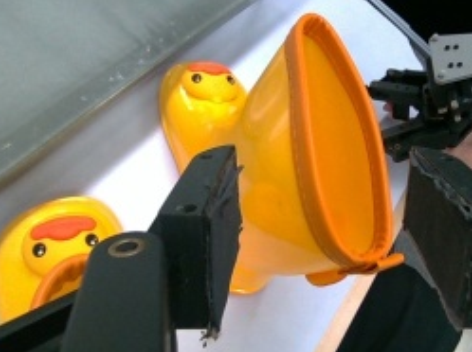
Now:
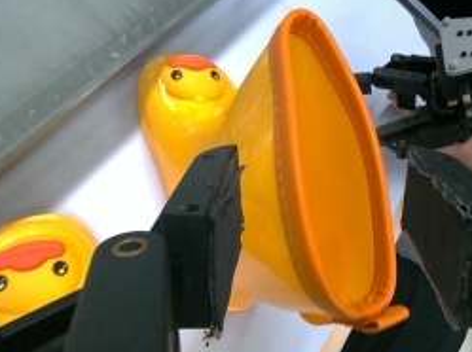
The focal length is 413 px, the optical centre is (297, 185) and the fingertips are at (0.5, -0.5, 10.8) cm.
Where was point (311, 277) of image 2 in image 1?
[326, 237]
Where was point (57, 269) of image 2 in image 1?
[89, 241]
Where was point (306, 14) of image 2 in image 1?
[316, 17]
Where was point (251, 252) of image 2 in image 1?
[265, 231]
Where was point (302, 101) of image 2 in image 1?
[311, 91]
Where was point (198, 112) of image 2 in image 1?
[214, 111]
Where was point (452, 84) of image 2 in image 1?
[441, 92]
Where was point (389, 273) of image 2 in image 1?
[387, 230]
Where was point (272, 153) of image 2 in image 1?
[288, 139]
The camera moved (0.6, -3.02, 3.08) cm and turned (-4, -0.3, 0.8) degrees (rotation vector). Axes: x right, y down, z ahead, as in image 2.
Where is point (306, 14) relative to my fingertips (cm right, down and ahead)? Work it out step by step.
Match in image 1: (316, 17)
Lens distortion: small
Corrected for the turn = (316, 17) rotated by (4, 0.3, -0.8) degrees = (316, -18)
Shift in y = -18 − 14 = -32 px
Pixels from centre = -18 − 185 = -203 px
Depth = (focal length × move down − pixels from centre × move ahead) ÷ shift = (413 × (-3.02) − (-203) × 3.08) ÷ (-32) = (-1247.26 − (-625.24)) ÷ (-32) = -622.02 ÷ (-32) = 19.4 cm
Right of the camera = (x − centre x) × depth ÷ focal length = (306 − 297) × 19.4 ÷ 413 = 0.4 cm
Down from the camera = (y − centre y) × depth ÷ focal length = (14 − 185) × 19.4 ÷ 413 = -8.0 cm
From the fingertips = (right, down, depth) − fingertips = (0.4, -8.0, 19.4) − (0.5, -0.5, 10.8) = (-0.1, -7.5, 8.6) cm
Between the fingers? no
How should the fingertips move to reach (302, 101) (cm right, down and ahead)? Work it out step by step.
Match in image 1: (311, 91)
Lens distortion: small
Corrected for the turn = (311, 91) rotated by (4, 0.3, -0.8) degrees = (312, 60)
Shift in y = 60 − 101 = -41 px
Pixels from centre = 60 − 185 = -125 px
Depth = (focal length × move down − pixels from centre × move ahead) ÷ shift = (413 × (-3.02) − (-125) × 3.08) ÷ (-41) = (-1247.26 − (-385)) ÷ (-41) = -862.26 ÷ (-41) = 21.0 cm
Right of the camera = (x − centre x) × depth ÷ focal length = (302 − 297) × 21.0 ÷ 413 = 0.3 cm
Down from the camera = (y − centre y) × depth ÷ focal length = (101 − 185) × 21.0 ÷ 413 = -4.3 cm
From the fingertips = (right, down, depth) − fingertips = (0.3, -4.3, 21.0) − (0.5, -0.5, 10.8) = (-0.2, -3.8, 10.2) cm
Between the fingers? no
